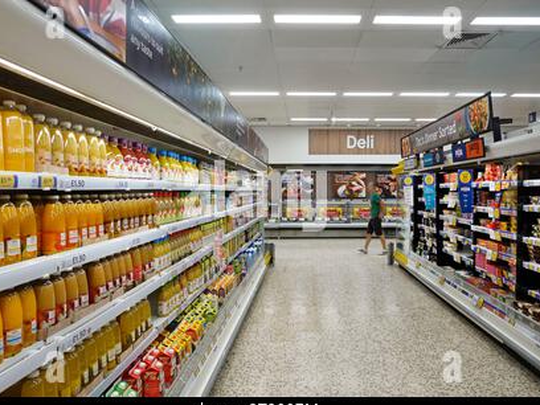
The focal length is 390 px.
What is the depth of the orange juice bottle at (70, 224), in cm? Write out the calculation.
Opposite edges: (69, 194), (74, 248)
Real span ~ 22.4 cm
Apparent span = sqrt((74 - 69)**2 + (248 - 194)**2) = 54 px
Distance from the camera = focal length * real span / apparent span = 390 * 22.4 / 54 = 161.8 cm
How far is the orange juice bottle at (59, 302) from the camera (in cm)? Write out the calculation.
Opposite edges: (57, 275), (62, 320)
Real span ~ 17.7 cm
Apparent span = sqrt((62 - 57)**2 + (320 - 275)**2) = 45 px
Distance from the camera = focal length * real span / apparent span = 390 * 17.7 / 45 = 153.4 cm
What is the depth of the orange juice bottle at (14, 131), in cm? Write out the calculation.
Opposite edges: (12, 100), (15, 171)
Real span ~ 23.5 cm
Apparent span = sqrt((15 - 12)**2 + (171 - 100)**2) = 71 px
Distance from the camera = focal length * real span / apparent span = 390 * 23.5 / 71 = 129.1 cm
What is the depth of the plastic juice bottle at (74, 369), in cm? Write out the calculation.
Opposite edges: (73, 348), (73, 396)
Real span ~ 19.1 cm
Apparent span = 396 - 348 = 48 px
Distance from the camera = focal length * real span / apparent span = 390 * 19.1 / 48 = 155.2 cm
